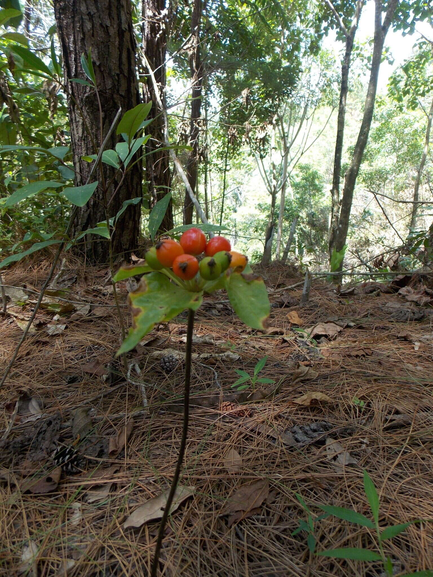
<question>quick check: the fallen dry leaf @ (x=158, y=506) or the small green seedling @ (x=252, y=377) closer to cam? Tell me briefly.</question>
<answer>Pretty sure it's the fallen dry leaf.</answer>
